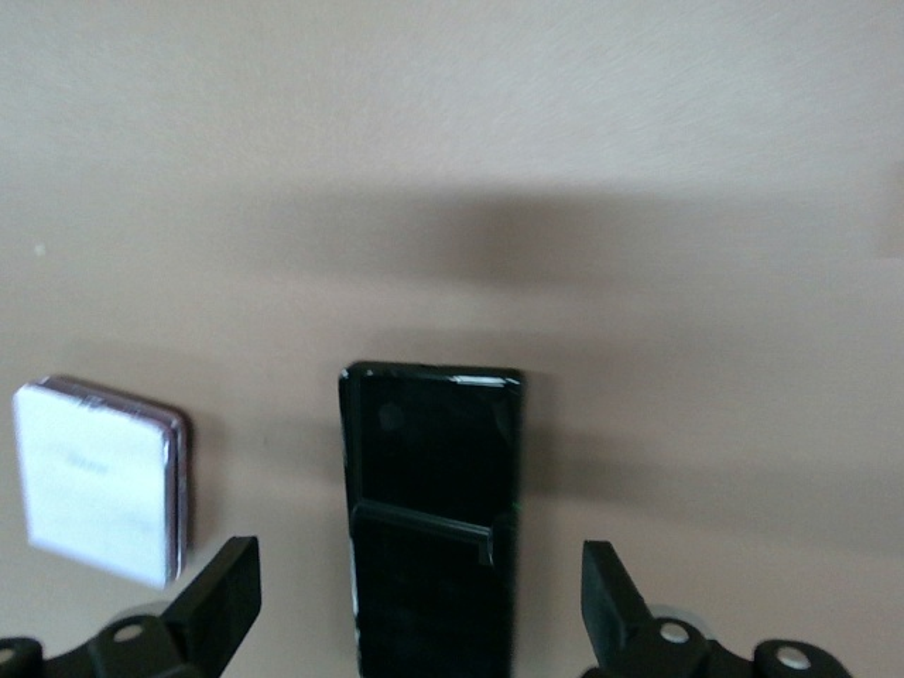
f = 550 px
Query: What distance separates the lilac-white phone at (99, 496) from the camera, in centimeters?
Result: 24.0 cm
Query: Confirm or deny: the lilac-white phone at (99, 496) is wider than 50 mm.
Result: Yes
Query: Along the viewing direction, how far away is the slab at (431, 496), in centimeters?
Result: 21.4 cm
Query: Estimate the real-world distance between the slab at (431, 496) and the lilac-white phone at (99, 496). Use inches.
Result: 5.9 in
